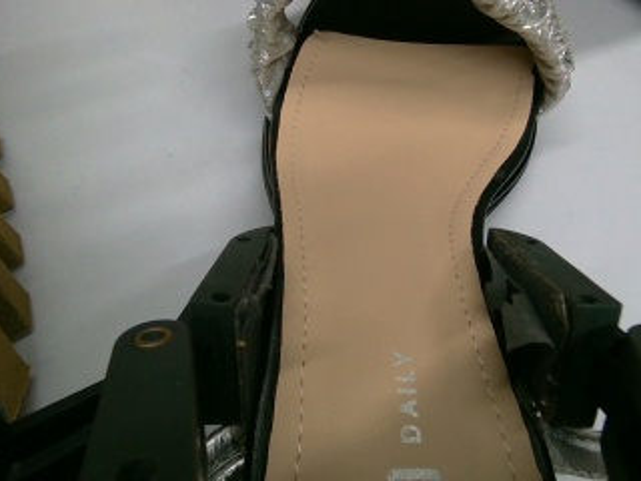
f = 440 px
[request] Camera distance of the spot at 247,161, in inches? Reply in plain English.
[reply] The z-distance from the camera to the spot at 247,161 is 5.5in.
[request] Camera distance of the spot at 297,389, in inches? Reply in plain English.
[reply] The z-distance from the camera to the spot at 297,389 is 3.0in.
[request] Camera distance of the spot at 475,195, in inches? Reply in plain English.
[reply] The z-distance from the camera to the spot at 475,195 is 4.0in.
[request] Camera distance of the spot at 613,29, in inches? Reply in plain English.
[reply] The z-distance from the camera to the spot at 613,29 is 6.8in.
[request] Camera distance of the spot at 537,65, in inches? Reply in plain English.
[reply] The z-distance from the camera to the spot at 537,65 is 4.7in.
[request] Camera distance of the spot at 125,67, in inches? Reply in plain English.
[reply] The z-distance from the camera to the spot at 125,67 is 5.9in.
